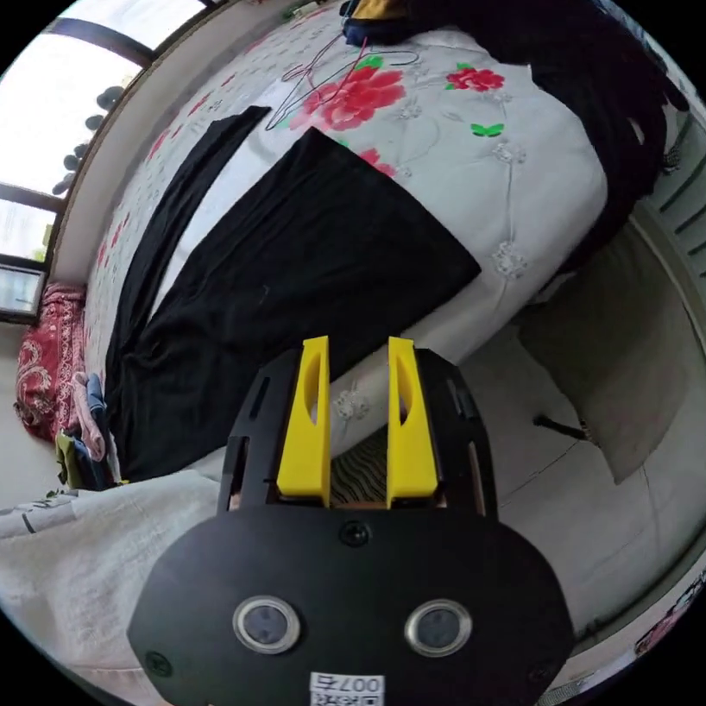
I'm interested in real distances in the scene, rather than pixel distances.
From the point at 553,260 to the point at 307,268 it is 27.8 cm.
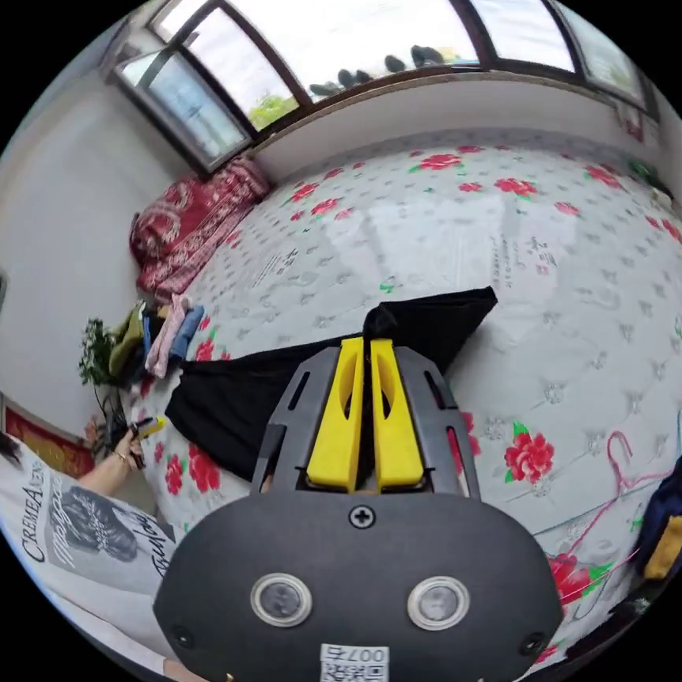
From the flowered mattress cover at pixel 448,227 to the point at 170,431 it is 121.2 cm.
